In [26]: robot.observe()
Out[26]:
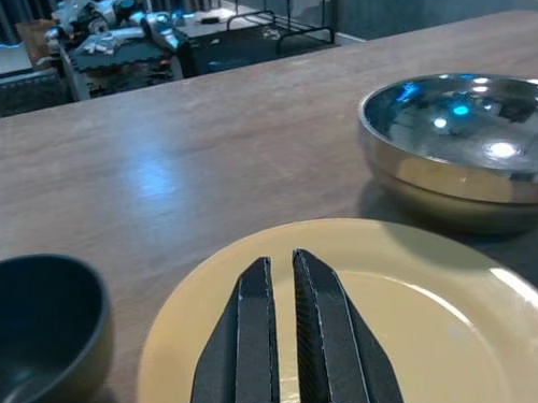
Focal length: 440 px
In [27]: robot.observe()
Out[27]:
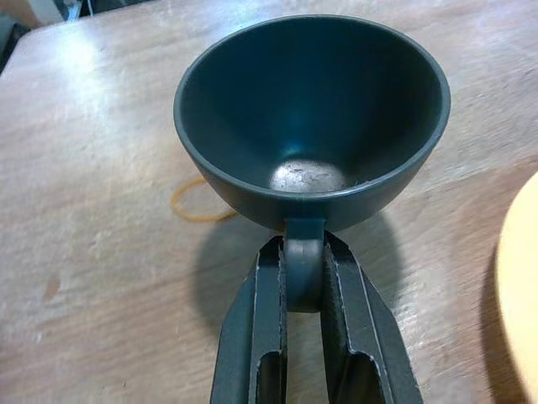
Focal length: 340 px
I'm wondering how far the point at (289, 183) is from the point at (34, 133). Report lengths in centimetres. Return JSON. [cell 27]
{"value_cm": 22.7}

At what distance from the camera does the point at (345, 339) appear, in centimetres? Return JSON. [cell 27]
{"value_cm": 6.5}

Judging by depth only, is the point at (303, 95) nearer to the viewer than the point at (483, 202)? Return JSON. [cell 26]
{"value": false}

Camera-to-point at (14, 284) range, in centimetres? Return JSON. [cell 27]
{"value_cm": 18.0}

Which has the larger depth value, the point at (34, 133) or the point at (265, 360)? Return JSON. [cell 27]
{"value": "point at (34, 133)"}

